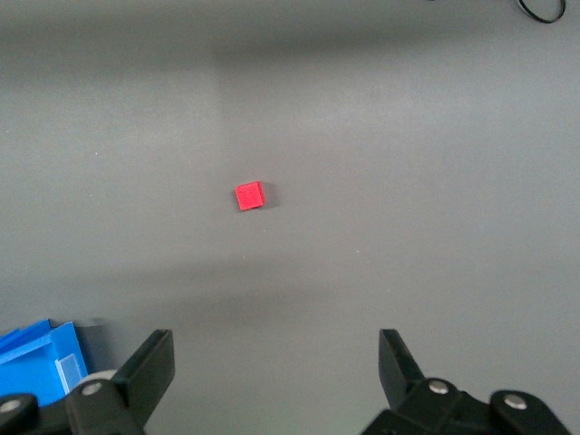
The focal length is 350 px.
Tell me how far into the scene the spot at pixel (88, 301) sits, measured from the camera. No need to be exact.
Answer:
About 61 centimeters
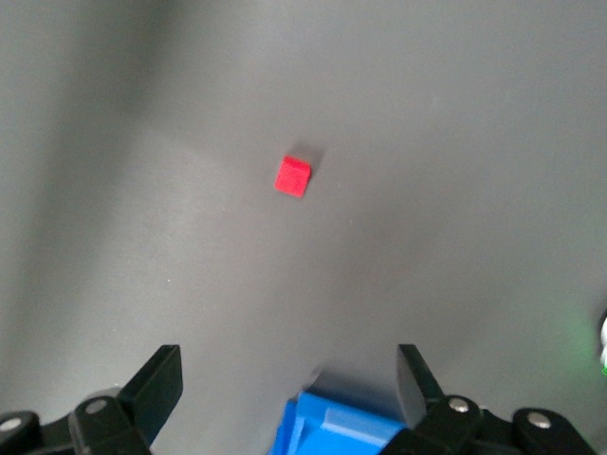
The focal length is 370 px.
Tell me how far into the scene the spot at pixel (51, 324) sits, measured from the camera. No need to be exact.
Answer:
About 60 centimeters
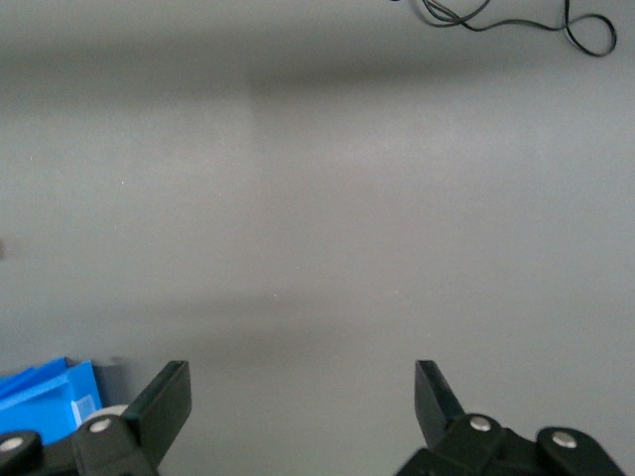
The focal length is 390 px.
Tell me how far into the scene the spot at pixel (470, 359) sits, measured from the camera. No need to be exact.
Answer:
About 61 centimeters
